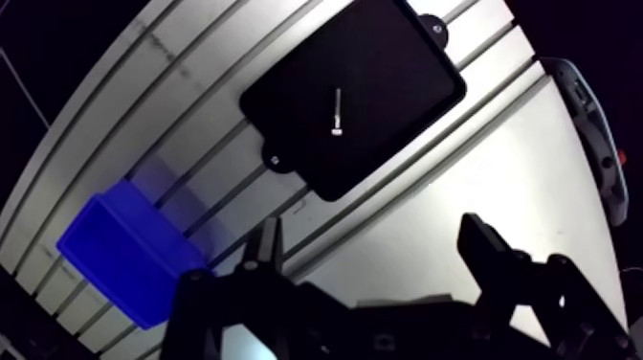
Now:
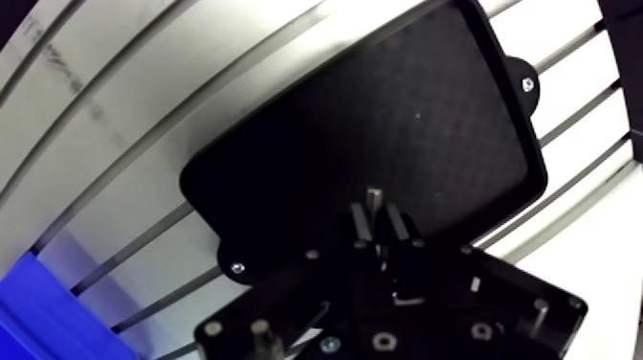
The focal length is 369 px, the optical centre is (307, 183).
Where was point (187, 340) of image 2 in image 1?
[240, 233]
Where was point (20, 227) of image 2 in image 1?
[119, 160]
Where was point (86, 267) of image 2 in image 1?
[169, 182]
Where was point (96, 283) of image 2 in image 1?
[174, 194]
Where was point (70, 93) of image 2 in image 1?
[166, 61]
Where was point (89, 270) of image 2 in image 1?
[171, 184]
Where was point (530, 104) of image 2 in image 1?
[442, 41]
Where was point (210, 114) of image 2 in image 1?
[254, 66]
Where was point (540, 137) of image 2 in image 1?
[456, 62]
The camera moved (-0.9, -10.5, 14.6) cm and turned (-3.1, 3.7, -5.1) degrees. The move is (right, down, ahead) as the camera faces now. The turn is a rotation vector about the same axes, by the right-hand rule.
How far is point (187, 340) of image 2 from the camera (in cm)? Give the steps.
In image 1: (240, 233)
Lens distortion: too large to triangulate
Depth ~ 27.8 cm
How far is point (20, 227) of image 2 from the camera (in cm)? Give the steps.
In image 1: (119, 160)
Lens distortion: too large to triangulate
Depth ~ 23.0 cm
